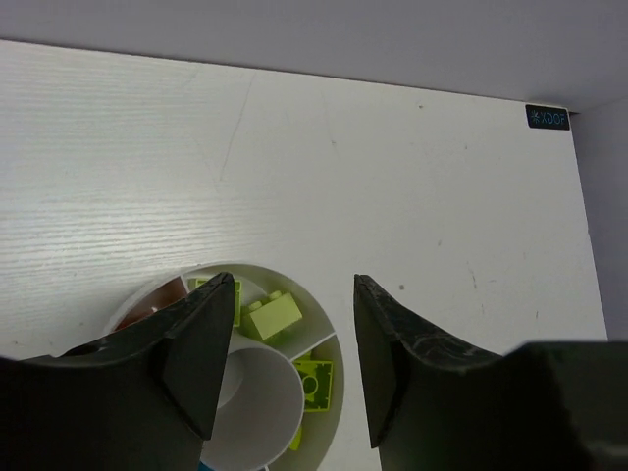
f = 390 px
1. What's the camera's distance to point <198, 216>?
~0.305 metres
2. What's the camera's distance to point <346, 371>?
~0.358 metres
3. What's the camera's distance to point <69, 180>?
~0.266 metres
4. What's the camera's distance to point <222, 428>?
~0.231 metres
